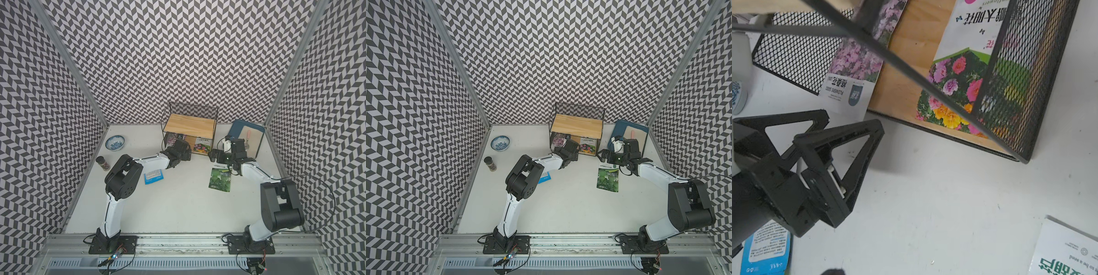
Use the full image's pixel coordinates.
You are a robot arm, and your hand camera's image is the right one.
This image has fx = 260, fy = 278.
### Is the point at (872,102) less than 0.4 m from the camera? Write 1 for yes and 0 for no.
1

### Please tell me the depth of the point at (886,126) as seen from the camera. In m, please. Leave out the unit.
0.288

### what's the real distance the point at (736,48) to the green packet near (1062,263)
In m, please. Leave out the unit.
0.260

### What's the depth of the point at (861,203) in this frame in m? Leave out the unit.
0.285

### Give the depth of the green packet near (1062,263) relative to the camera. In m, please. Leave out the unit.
0.167

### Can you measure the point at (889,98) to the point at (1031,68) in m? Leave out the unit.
0.154

